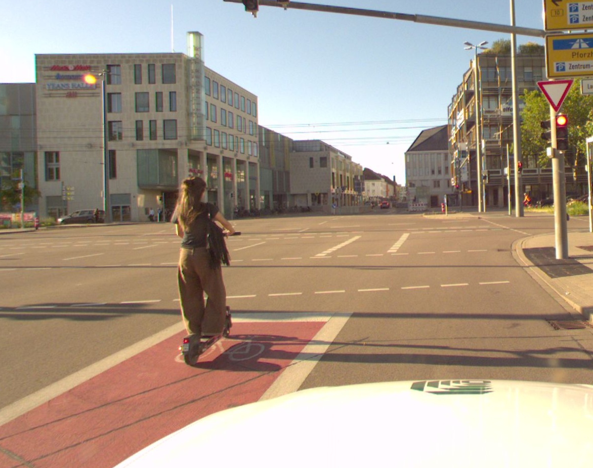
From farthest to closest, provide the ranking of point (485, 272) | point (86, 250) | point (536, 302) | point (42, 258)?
1. point (86, 250)
2. point (42, 258)
3. point (485, 272)
4. point (536, 302)

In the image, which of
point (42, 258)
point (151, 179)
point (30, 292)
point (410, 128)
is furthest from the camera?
point (151, 179)

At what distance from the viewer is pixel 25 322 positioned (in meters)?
7.61

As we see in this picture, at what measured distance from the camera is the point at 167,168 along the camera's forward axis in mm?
71857

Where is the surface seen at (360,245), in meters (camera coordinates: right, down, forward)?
(2.09, 0.40, 15.54)

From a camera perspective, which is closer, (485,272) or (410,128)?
(485,272)

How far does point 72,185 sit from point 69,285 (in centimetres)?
6472

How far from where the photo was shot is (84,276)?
465 inches

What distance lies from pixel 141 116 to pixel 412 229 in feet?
178

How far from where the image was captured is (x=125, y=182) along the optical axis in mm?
69663

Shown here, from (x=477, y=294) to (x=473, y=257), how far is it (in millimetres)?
4456

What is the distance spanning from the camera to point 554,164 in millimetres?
59500

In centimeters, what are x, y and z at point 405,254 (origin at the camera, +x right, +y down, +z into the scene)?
(283, 57, 1247)

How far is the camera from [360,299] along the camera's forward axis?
24.5 ft

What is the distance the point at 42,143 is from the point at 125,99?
36.6 ft

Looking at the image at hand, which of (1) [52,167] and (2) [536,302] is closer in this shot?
(2) [536,302]

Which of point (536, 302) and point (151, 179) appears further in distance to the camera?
point (151, 179)

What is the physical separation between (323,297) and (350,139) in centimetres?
2770

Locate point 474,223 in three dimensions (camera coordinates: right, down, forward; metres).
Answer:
(8.91, -0.42, 23.40)

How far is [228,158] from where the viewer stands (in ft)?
270

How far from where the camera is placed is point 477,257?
11060 mm

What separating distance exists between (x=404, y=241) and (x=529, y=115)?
4323 cm

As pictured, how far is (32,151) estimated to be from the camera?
72.3m
